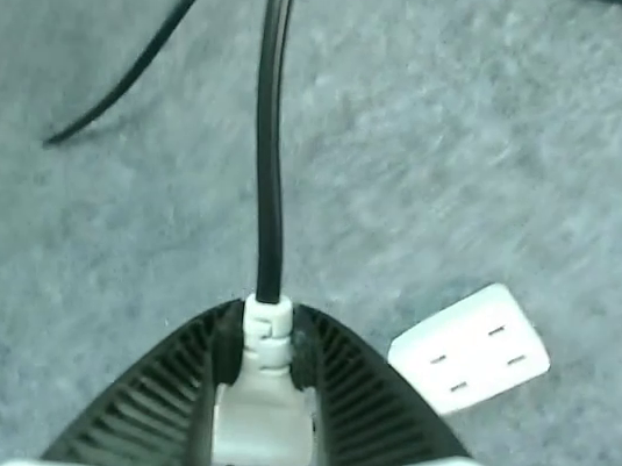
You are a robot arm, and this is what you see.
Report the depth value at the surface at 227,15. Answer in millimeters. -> Roughly 187 mm from the viewpoint.
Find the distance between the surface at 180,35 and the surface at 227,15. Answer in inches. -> About 0.8 in, straight-line.
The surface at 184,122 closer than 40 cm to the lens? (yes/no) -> yes
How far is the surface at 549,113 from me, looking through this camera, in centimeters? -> I'd estimate 16.8 cm.
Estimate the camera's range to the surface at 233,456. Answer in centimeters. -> Somewhere near 11.4 cm.
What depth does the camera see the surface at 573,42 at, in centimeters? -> 16.0 cm.
